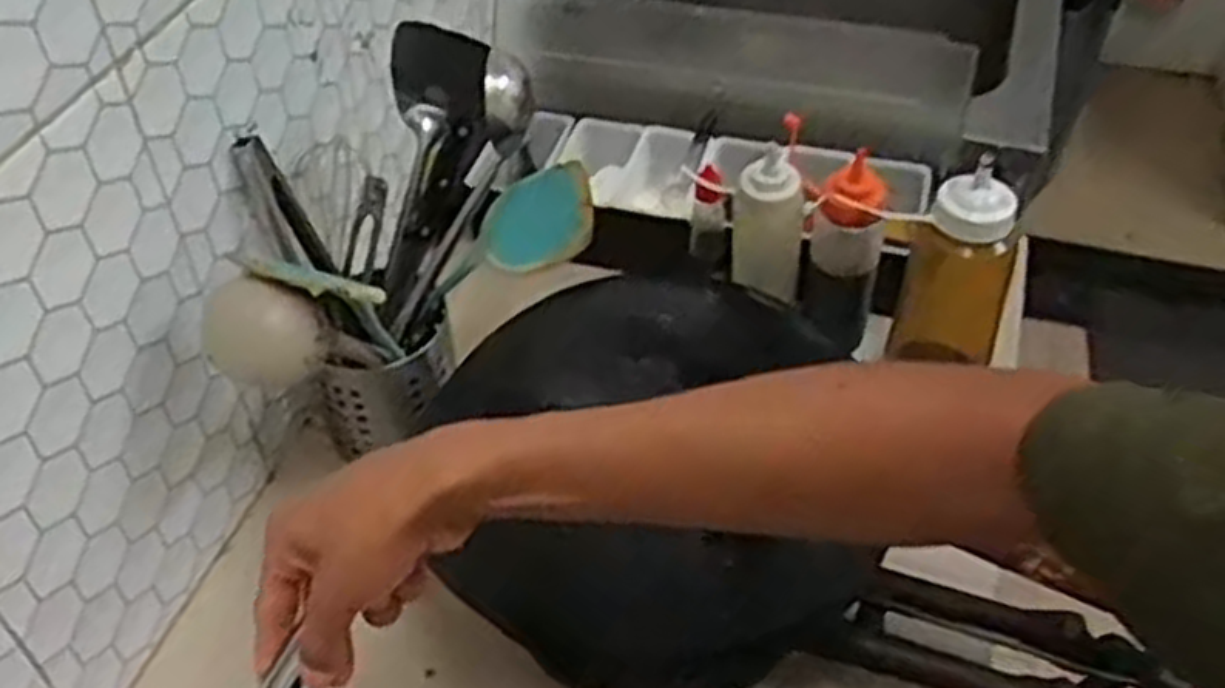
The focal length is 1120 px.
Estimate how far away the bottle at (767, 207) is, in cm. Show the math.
Endpoints: (789, 112), (783, 302)
Actual size ~ 17.1 cm
Size in the image = sqrt((789 - 783)**2 + (302 - 112)**2) = 190 px
Distance = focal length * actual size / size in the image = 1120 * 17.1 / 190 = 100.8 cm
